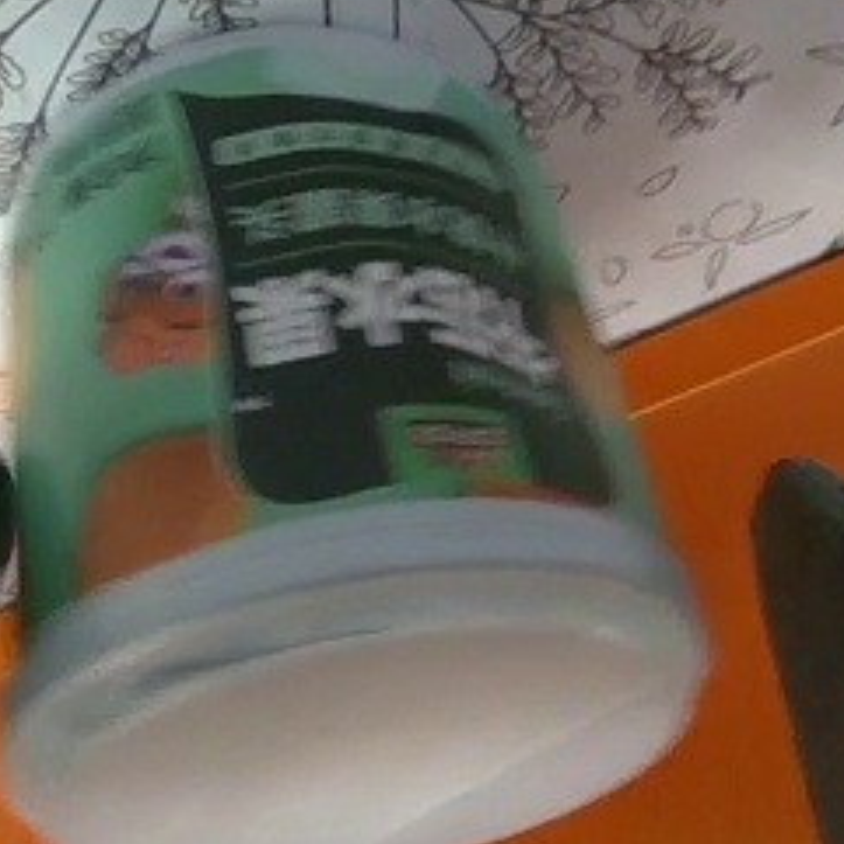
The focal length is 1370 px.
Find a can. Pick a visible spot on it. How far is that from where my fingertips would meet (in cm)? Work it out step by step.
Where the fingertips would meet: at (362, 477), depth ≈ 14.9 cm
Can: at (355, 604), depth ≈ 10.8 cm
Ahead = object depth − fingertip depth = 10.8 − 14.9 = -4.1 cm
Right of the fingertips ≈ 0.0 cm
Down from the fingertips ≈ 0.5 cm
Total distance = √(ahead² + right² + down²) = √((-4.1)² + 0.0² + 0.5²) = 4.1 cm
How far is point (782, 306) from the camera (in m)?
0.200
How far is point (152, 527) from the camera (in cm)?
11.3
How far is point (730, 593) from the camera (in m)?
0.182
